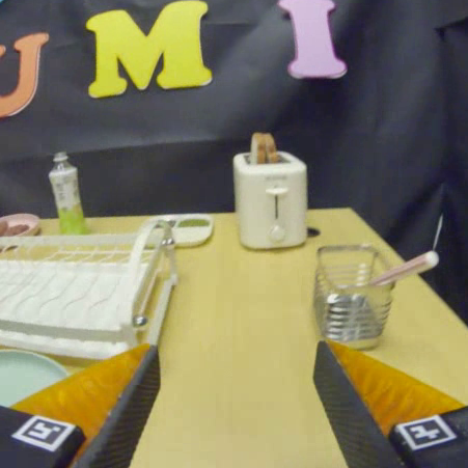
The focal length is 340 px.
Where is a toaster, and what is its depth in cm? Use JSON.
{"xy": [267, 183], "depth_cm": 56.6}
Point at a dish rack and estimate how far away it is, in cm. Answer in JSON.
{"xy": [50, 295], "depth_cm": 41.3}
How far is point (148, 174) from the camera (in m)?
0.88
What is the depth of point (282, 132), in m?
0.87
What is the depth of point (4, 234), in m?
0.68
